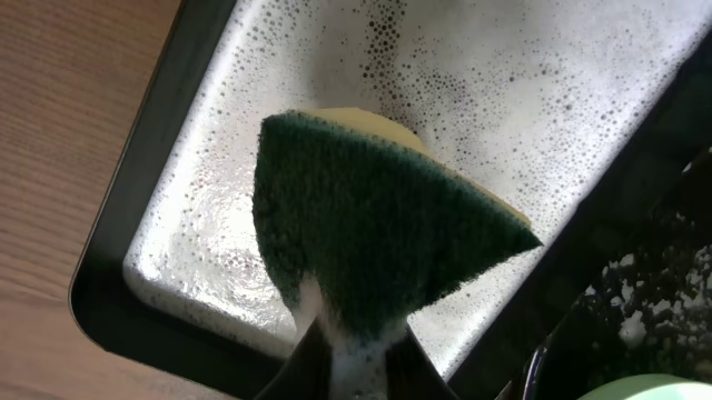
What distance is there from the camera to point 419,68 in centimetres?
15.5

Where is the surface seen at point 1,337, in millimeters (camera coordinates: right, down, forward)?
(-186, 71, 187)

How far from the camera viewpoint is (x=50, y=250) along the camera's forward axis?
0.580 ft

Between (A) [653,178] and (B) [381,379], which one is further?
(A) [653,178]

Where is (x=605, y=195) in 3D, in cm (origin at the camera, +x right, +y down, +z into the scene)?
(11.5, -0.3, 16.7)

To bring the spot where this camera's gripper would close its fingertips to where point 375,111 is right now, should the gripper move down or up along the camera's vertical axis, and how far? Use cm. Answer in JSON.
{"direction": "up", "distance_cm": 7.3}

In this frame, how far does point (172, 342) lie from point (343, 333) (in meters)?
0.129

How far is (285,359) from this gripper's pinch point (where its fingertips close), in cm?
11.5

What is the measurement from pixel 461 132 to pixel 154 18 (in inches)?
5.54

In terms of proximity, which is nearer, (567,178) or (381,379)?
(381,379)

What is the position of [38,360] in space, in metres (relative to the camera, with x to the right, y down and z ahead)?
(-0.172, 0.086, 0.192)

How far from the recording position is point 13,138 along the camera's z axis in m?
0.161

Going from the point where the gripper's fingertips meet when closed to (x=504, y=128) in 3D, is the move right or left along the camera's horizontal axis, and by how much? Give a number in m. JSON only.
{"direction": "right", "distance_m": 0.068}

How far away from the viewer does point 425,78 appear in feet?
0.515

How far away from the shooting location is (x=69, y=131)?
0.161 m

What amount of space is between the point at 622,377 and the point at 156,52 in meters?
0.306

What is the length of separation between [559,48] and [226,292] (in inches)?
7.51

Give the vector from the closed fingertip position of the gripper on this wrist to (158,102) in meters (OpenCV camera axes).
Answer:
(-0.071, -0.069, 0.034)

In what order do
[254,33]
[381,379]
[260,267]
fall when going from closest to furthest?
[381,379] < [254,33] < [260,267]

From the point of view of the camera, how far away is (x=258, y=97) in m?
0.155

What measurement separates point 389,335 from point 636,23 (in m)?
0.173

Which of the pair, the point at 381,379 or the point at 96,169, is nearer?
the point at 381,379

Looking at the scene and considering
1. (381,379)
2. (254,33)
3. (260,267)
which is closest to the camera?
(381,379)

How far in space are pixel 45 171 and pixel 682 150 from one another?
0.911 ft

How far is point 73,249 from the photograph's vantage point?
0.177 meters

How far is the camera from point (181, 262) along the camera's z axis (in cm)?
17.2

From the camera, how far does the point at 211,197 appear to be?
16.5cm
